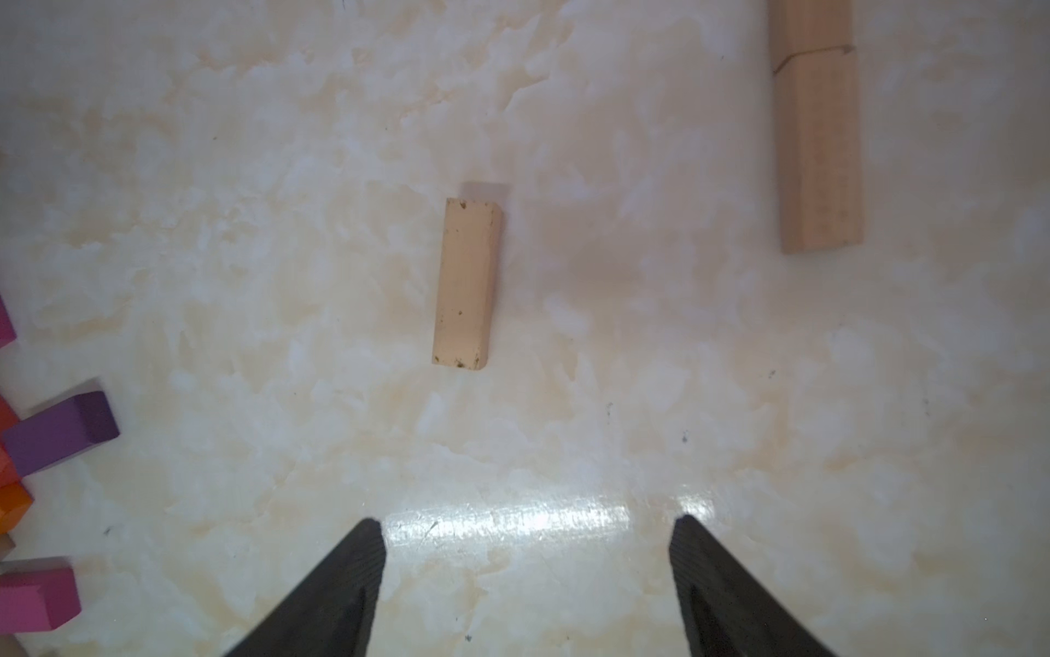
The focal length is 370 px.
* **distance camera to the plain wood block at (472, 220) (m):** 0.175
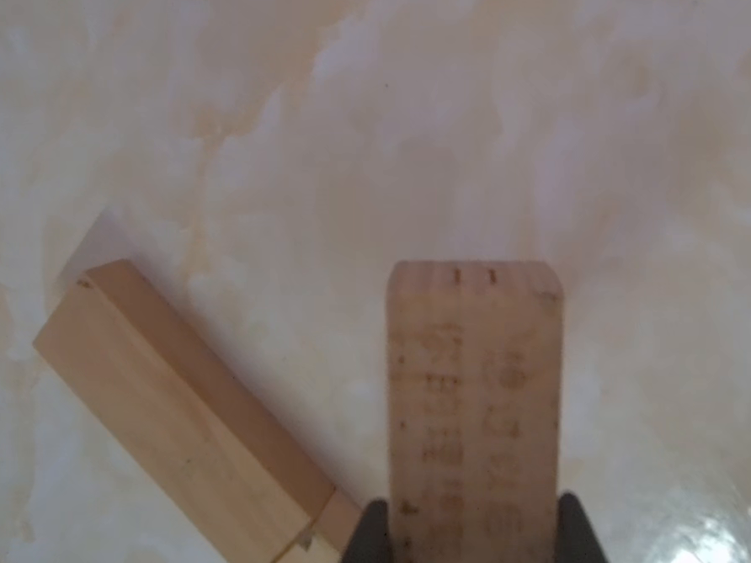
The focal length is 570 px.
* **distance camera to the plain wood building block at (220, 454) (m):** 0.129
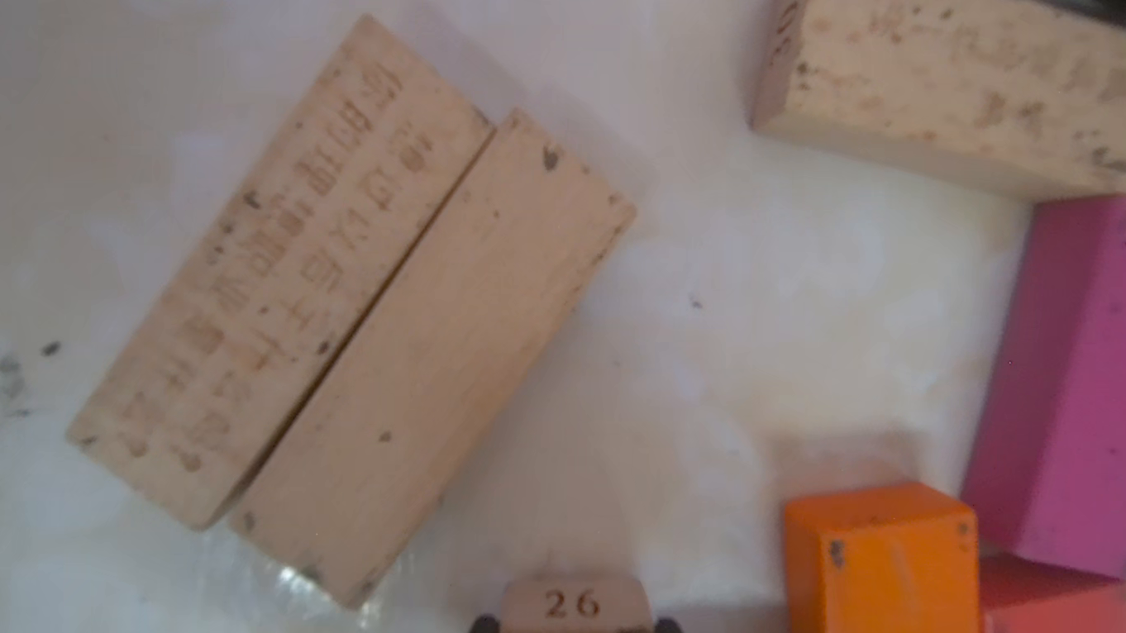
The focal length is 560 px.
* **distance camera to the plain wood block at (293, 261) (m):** 0.085
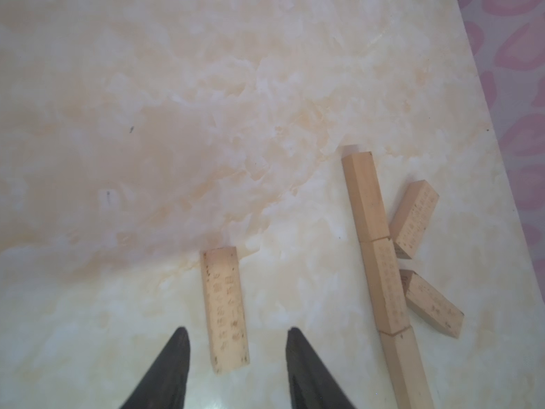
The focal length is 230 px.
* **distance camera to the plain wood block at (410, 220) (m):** 0.224
